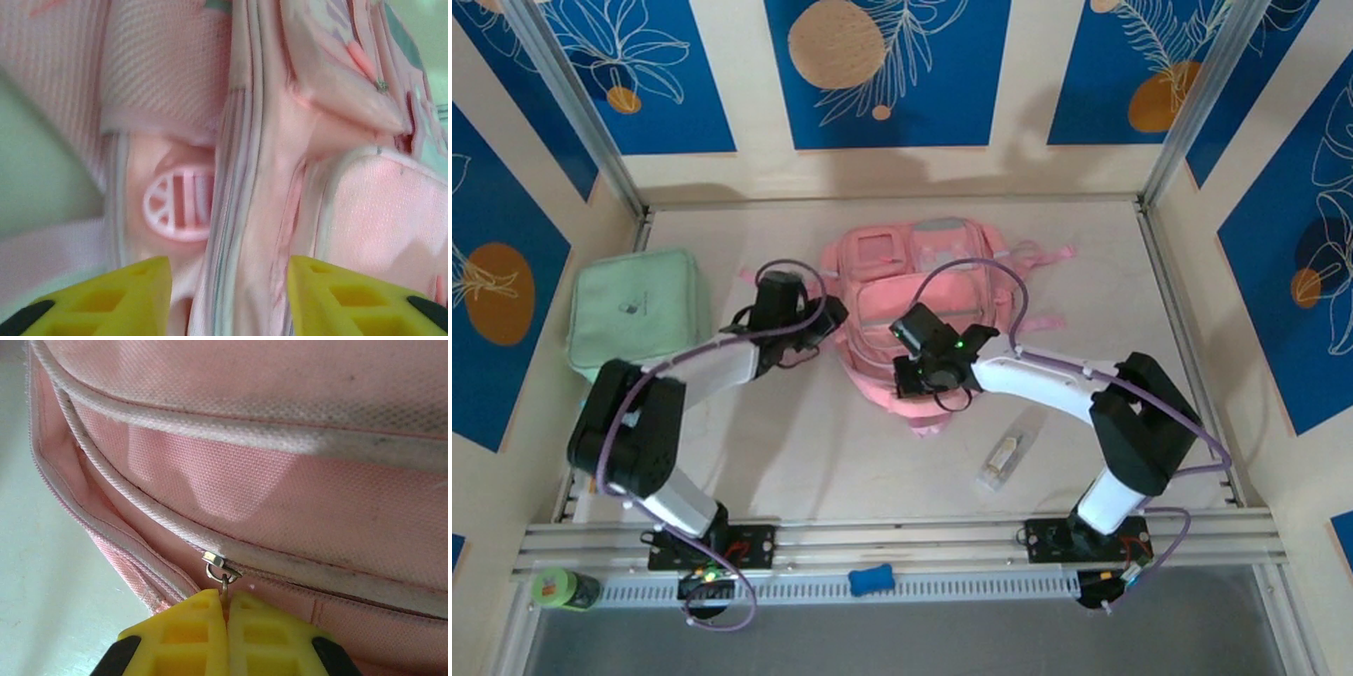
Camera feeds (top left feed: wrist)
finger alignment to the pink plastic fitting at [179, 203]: 23 mm left; 3 mm up
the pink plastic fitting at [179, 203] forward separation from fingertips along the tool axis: 37 mm
